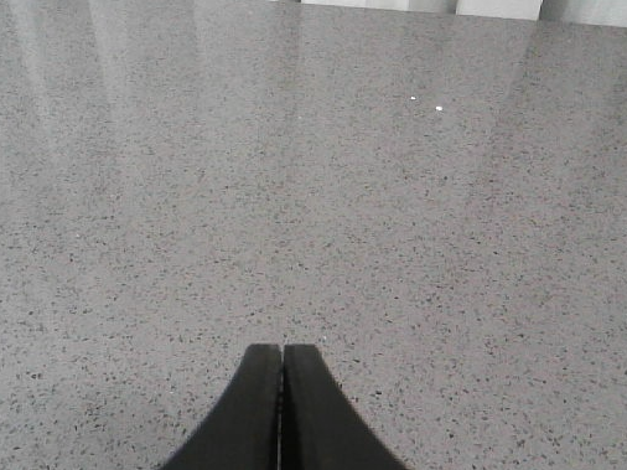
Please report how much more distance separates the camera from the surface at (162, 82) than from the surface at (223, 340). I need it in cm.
Just about 21.1 cm.
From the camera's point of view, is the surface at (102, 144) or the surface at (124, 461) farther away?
Looks like the surface at (102, 144).
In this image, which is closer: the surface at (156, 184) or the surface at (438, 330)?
That's the surface at (438, 330).
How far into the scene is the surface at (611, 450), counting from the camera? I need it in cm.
Close to 33.3 cm.
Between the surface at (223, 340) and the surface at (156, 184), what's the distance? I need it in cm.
Roughly 16.1 cm.
